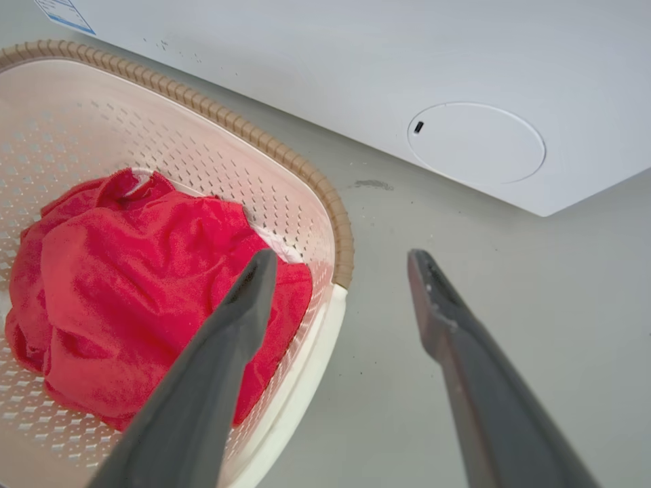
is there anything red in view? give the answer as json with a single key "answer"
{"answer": "yes"}
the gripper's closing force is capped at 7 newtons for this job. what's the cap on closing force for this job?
the closing force is capped at 7 newtons.
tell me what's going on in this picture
a gripper with two dark fingers is over a grey floor, next to a pale basket holding a red cloth, with a white boxy appliance behind it.
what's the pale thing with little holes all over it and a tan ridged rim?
it's a laundry-style basket.
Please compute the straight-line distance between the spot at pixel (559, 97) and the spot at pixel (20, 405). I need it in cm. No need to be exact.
44 cm
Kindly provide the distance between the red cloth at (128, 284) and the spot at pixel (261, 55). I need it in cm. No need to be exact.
24 cm
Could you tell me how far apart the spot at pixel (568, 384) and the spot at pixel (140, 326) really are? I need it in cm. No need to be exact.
43 cm
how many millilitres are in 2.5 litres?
2500 millilitres
